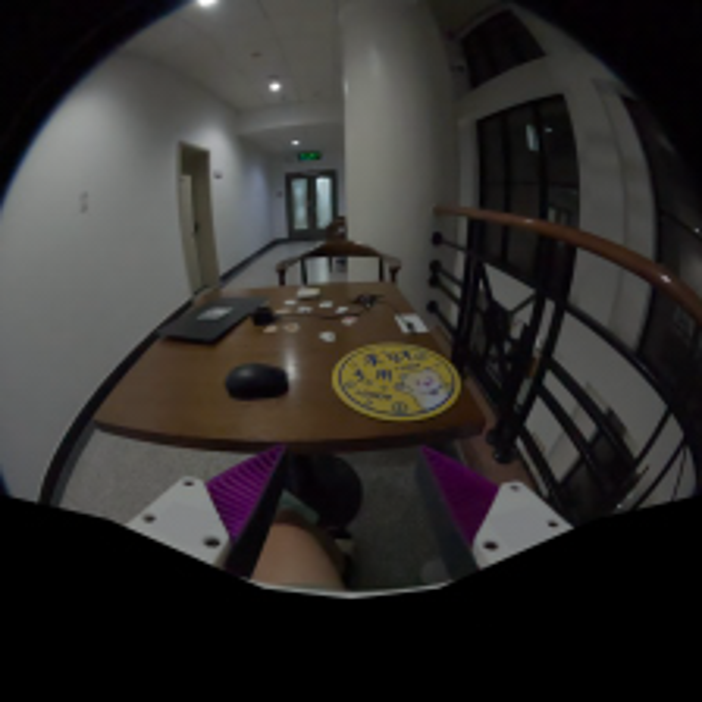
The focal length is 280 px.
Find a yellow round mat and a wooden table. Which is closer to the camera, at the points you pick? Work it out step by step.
Yellow round mat: pixel (396, 383), depth: about 44.7 cm
Wooden table: pixel (189, 402), depth: about 40.4 cm
Compare the depths: 40.4 < 44.7
Closer to the camera: wooden table
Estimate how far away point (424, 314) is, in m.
1.893
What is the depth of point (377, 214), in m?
1.656
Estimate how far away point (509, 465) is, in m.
0.929
